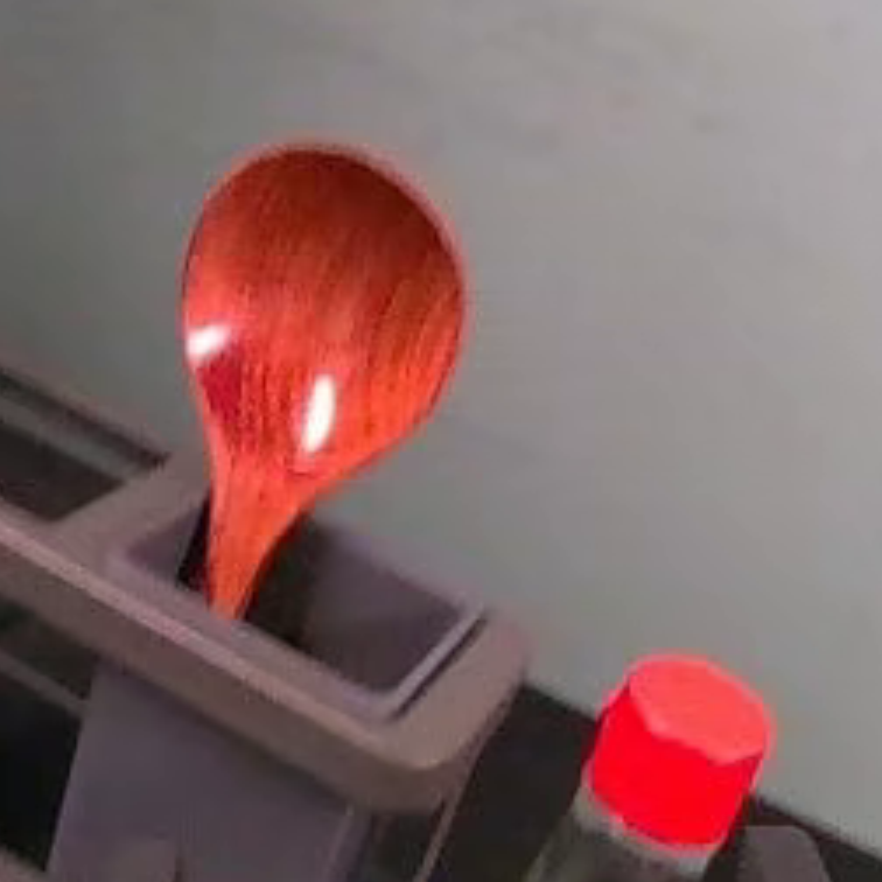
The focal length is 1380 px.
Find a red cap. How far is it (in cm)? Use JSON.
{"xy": [687, 736], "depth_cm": 25.8}
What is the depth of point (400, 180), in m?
0.268
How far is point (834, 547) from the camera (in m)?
0.814
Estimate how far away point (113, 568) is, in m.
0.258
